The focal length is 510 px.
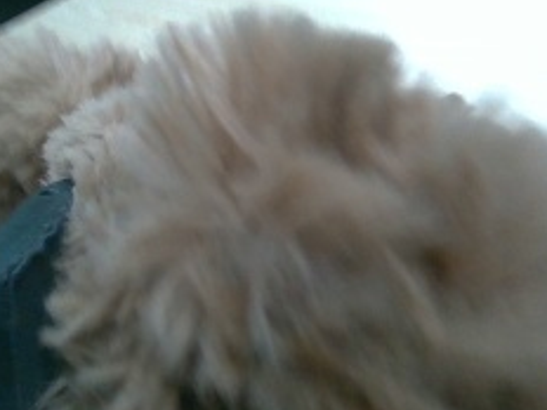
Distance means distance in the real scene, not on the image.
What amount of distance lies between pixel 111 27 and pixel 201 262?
1.575 ft

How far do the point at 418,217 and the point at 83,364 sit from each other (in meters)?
0.048

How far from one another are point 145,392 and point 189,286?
0.047ft

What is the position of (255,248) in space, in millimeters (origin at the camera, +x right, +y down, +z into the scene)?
(-2, 6, 66)

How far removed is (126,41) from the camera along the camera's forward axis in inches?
17.98

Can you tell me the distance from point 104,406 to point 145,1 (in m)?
0.521

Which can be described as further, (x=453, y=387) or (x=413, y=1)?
(x=413, y=1)

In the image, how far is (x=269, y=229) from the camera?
0.220ft

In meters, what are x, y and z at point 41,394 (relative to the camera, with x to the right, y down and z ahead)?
(-0.032, 0.026, 0.071)

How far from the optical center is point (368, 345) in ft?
0.204

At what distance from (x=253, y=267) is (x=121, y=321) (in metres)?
0.020

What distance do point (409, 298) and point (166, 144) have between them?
4.0 cm

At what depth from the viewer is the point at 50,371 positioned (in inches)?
2.80

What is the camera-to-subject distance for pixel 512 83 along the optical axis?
318 millimetres

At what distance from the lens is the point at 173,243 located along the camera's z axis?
0.227 feet

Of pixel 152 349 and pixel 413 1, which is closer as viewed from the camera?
pixel 152 349

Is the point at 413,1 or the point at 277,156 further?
the point at 413,1

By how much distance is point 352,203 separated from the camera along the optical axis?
0.218 feet

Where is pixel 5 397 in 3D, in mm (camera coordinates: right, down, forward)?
(-36, 26, 68)

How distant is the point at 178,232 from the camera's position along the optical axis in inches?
2.74

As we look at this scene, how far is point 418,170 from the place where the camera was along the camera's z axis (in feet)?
0.224
